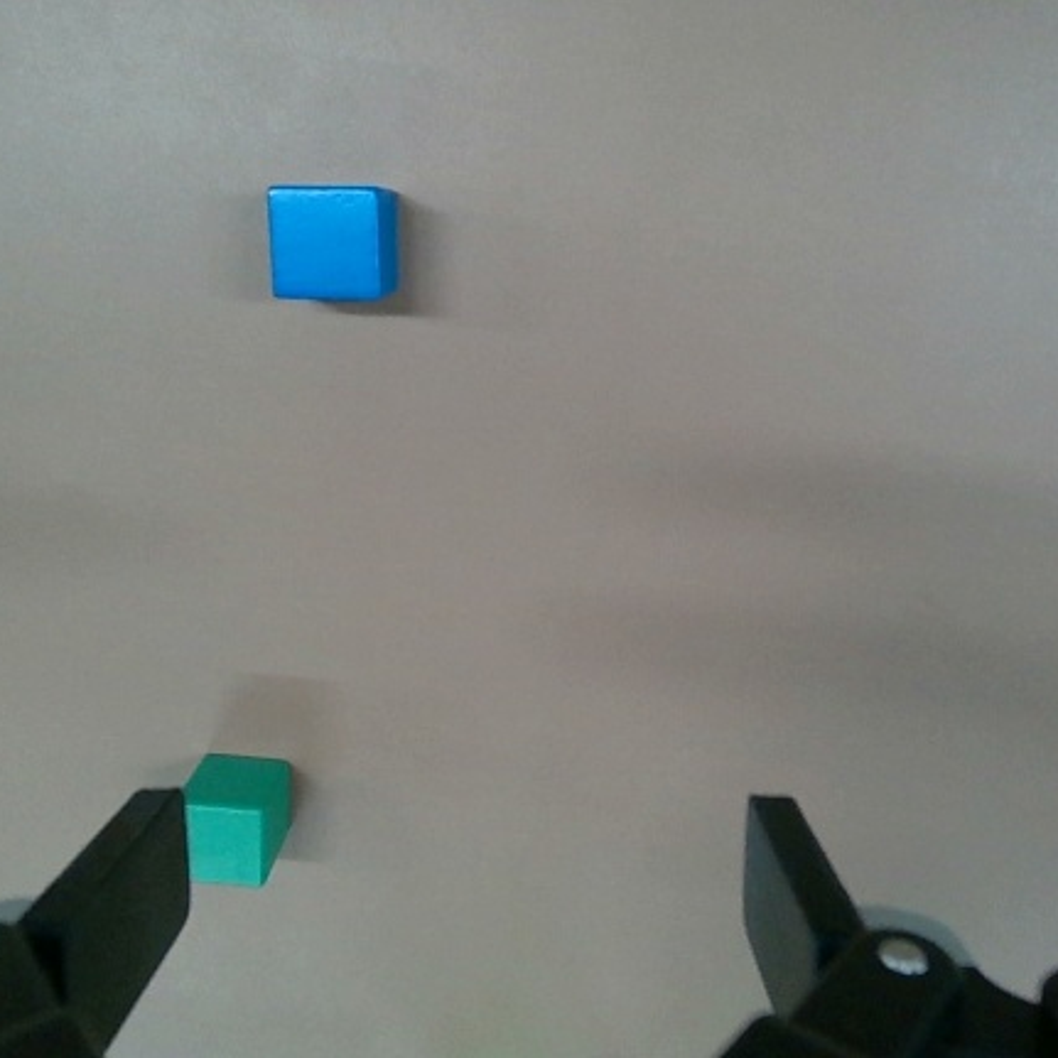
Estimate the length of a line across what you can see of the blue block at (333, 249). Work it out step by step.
Real size ~ 5.2 cm
Endpoints: (333, 185), (333, 303)
Apparent size = 303 - 185 = 118 px
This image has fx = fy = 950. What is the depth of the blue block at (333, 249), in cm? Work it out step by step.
Depth = focal length * real size / apparent size = 950 * 5.2 / 118 = 41.9 cm
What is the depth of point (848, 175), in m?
0.456
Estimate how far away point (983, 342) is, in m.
0.475
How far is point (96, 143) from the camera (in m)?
0.461
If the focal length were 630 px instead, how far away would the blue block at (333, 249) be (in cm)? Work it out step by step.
Depth = focal length * real size / apparent size = 630 * 5.2 / 118 = 27.8 cm
